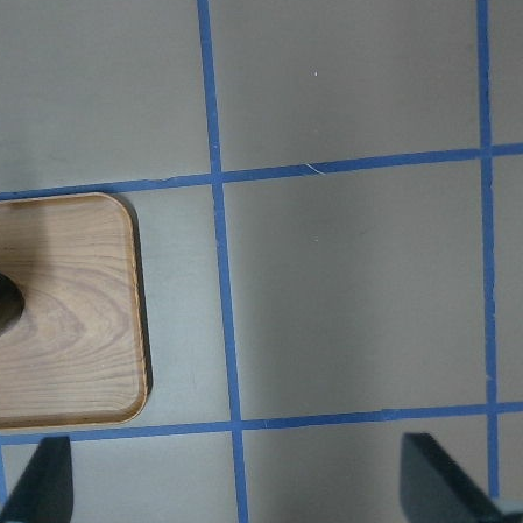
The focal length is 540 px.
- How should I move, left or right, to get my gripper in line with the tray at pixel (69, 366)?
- Left
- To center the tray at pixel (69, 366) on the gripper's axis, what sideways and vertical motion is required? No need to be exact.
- Left by 0.13 metres, down by 0.09 metres
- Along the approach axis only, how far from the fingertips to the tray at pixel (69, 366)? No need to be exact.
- 0.36 metres
